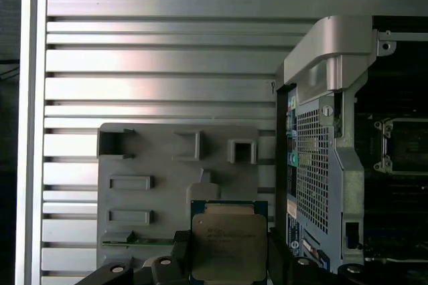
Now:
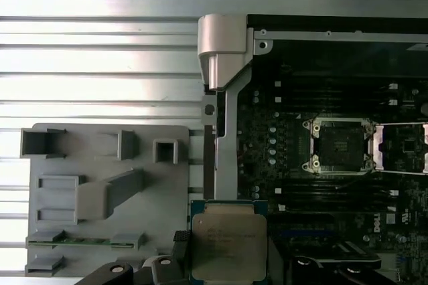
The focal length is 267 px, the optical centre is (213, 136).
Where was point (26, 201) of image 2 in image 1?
[94, 202]
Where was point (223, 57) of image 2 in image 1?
[347, 58]
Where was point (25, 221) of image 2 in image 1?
[94, 221]
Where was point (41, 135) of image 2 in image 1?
[112, 135]
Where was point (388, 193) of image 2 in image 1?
out of view
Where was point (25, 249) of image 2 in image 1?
[95, 250]
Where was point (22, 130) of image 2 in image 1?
[97, 130]
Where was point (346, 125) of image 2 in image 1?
[418, 125]
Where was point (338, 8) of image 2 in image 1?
[405, 8]
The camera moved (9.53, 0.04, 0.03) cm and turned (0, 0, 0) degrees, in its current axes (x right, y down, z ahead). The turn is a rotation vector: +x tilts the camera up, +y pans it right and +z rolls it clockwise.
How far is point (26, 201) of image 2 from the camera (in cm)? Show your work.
In image 1: (94, 202)
Lens distortion: small
With the camera's turn undone = (94, 202) rotated by (0, 0, 0) degrees = (94, 202)
Disparity in x = 94 − 26 = 68 px
Pixels from centre = 94 − 213 = -119 px
Depth = (focal length × move right − pixels from centre × move ahead) ÷ disparity = (267 × 9.53 − (-119) × 0.03) ÷ 68 = (2544.51 − (-3.57)) ÷ 68 = 2548.08 ÷ 68 = 37.5 cm
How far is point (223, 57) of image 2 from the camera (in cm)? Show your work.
In image 1: (347, 58)
Lens distortion: small
With the camera's turn undone = (347, 58) rotated by (0, 0, 0) degrees = (347, 58)
Disparity in x = 347 − 223 = 124 px
Pixels from centre = 347 − 213 = 134 px
Depth = (focal length × move right − pixels from centre × move ahead) ÷ disparity = (267 × 9.53 − 134 × 0.03) ÷ 124 = (2544.51 − 4.02) ÷ 124 = 2540.49 ÷ 124 = 20.5 cm
